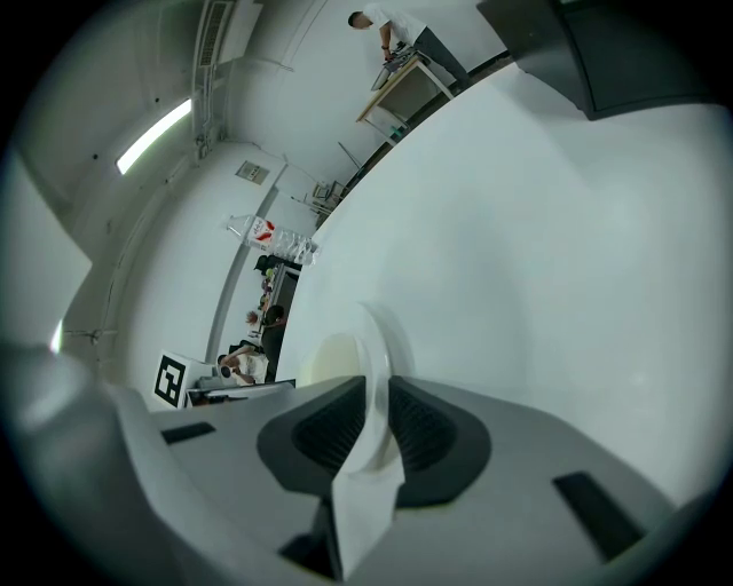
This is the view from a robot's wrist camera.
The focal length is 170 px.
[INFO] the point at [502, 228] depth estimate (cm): 8
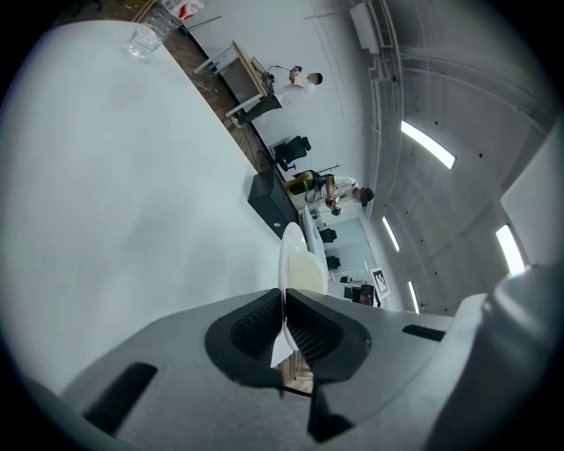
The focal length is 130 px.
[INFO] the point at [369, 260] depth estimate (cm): 369
